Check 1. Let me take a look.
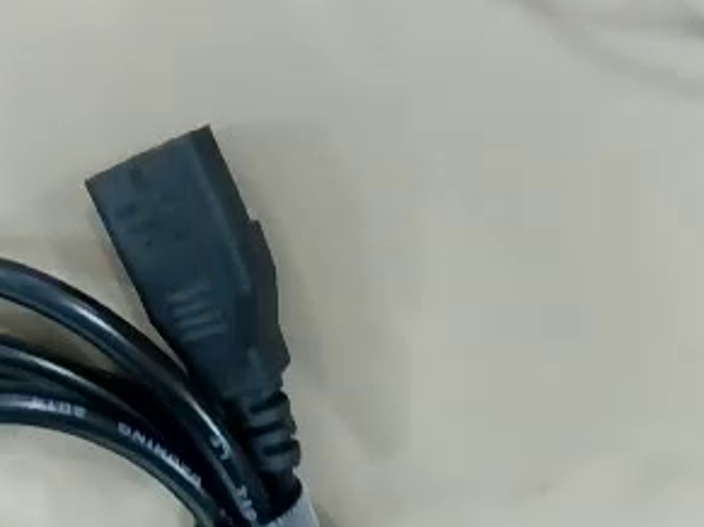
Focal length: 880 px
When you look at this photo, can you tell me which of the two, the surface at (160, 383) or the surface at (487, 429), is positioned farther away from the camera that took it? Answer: The surface at (487, 429)
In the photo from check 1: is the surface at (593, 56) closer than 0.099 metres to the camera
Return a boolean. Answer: False
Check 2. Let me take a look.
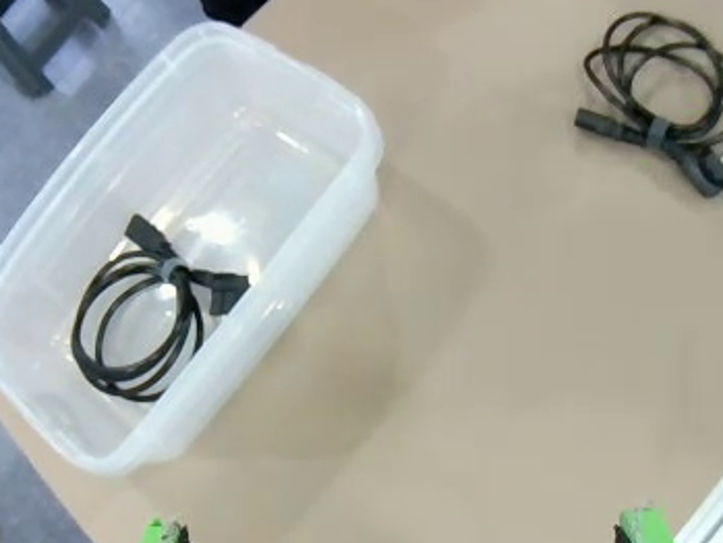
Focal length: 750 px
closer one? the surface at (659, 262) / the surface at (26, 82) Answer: The surface at (659, 262)
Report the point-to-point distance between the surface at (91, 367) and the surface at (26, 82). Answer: 1.651 metres
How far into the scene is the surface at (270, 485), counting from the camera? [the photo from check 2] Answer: 0.571 metres
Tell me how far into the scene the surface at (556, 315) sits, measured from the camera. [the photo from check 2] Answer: 0.566 metres
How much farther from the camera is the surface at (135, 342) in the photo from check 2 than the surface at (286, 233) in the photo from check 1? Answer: 0.466 metres
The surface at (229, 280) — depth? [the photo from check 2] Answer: 0.589 metres
